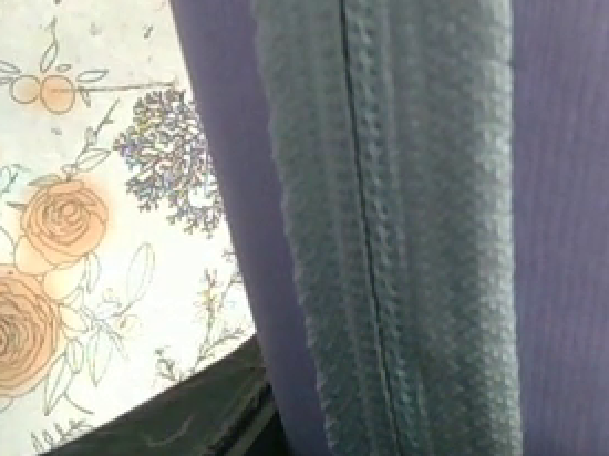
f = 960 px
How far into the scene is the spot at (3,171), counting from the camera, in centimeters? About 33.3 cm
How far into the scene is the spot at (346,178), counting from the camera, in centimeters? About 6.2 cm
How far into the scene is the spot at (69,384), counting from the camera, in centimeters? About 33.8 cm
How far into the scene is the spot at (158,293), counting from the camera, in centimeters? About 35.2 cm
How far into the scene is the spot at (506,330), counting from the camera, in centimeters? About 6.5 cm
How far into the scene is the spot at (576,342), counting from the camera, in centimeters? About 6.6 cm
